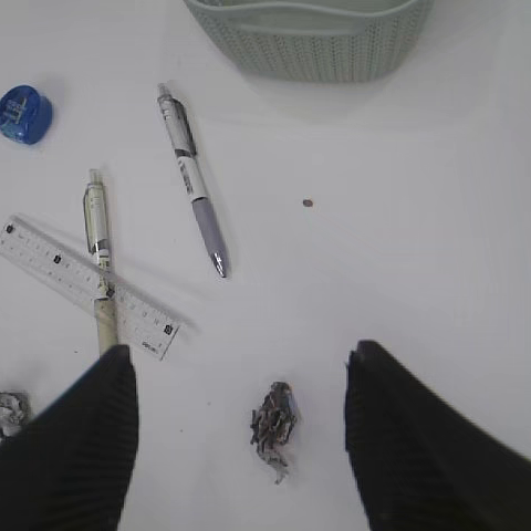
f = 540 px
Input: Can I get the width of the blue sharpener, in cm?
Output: 3.8 centimetres.
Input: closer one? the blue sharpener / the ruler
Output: The ruler.
